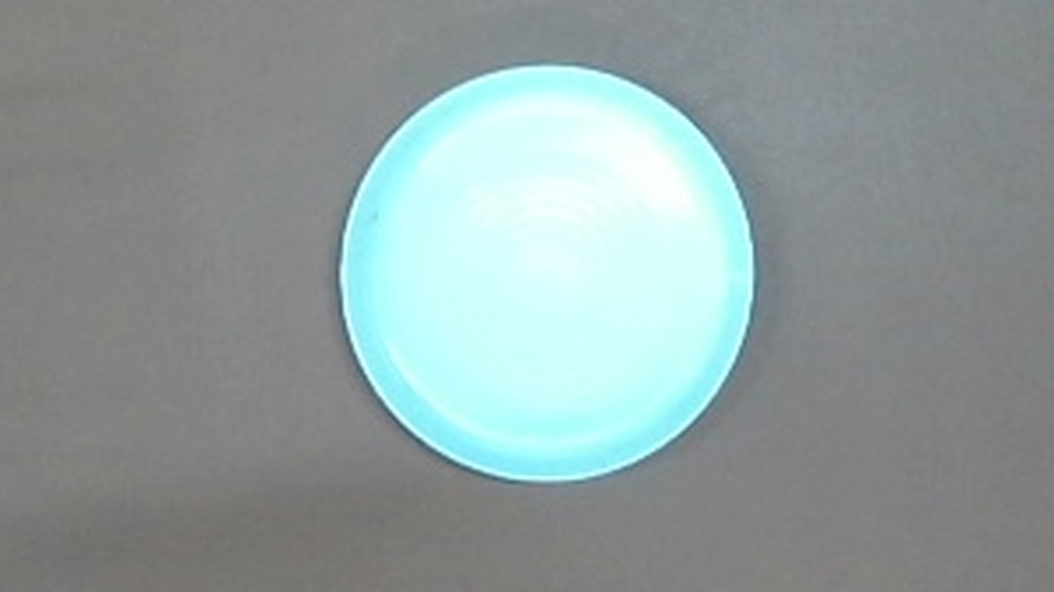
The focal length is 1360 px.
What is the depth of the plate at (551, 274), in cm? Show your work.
Actual size ≈ 18.9 cm
Edge pixels: (337, 274), (754, 274)
Size in the image = 754 - 337 = 417 px
Distance = focal length × actual size / size in the image = 1360 × 18.9 / 417 = 61.6 cm
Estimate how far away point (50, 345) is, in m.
0.628
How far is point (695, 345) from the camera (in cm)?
62.3
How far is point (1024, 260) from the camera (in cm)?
62.2
